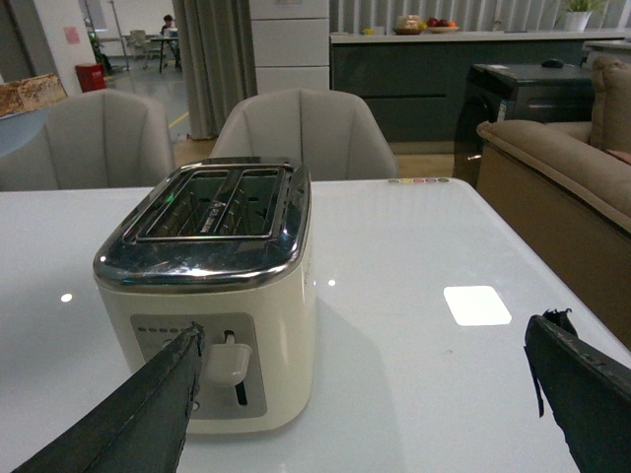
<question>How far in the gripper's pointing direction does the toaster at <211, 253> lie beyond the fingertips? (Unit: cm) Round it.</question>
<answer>15 cm</answer>
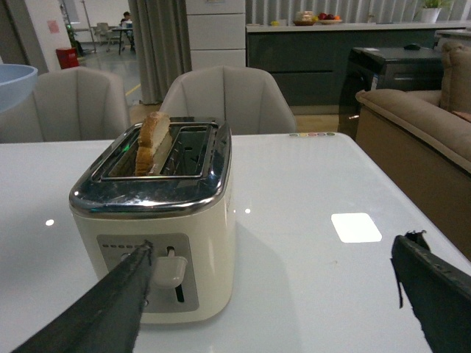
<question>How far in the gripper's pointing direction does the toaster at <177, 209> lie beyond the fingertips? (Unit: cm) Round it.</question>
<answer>13 cm</answer>
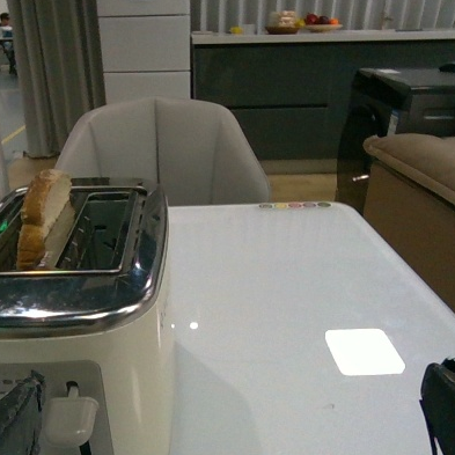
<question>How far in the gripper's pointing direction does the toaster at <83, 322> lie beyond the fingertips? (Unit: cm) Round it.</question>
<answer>13 cm</answer>
